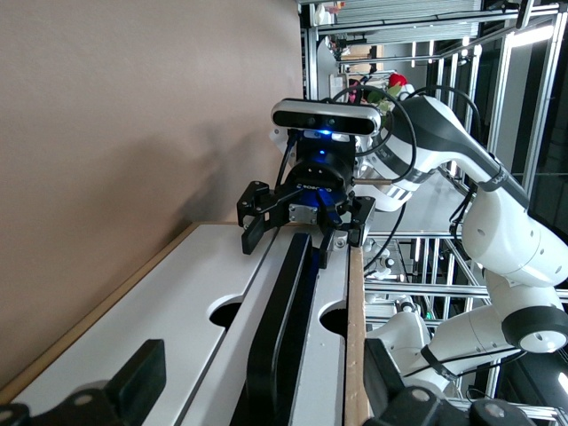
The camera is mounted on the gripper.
Prompt: The point at (202, 263): more than 0.67 m from the lens or not?
Response: no

Prompt: Estimate how far from the lens the point at (295, 146) is.
Response: 0.38 m

Prompt: Compute the depth of the point at (295, 178) in camera coordinates.
Response: 0.37 m

Prompt: How far does the point at (43, 351) lie from the point of view of this shot?
Response: 0.23 m

Prompt: For this image, determine the depth of the point at (37, 226).
Response: 0.23 m

Prompt: From the point at (324, 309), how far is the point at (202, 263)?
Response: 0.14 m

Prompt: Of the two, the point at (257, 93) and the point at (324, 309), which one is farther back?
Response: the point at (257, 93)

Prompt: how far apart the point at (257, 93) and the point at (43, 351)
Response: 0.63 m

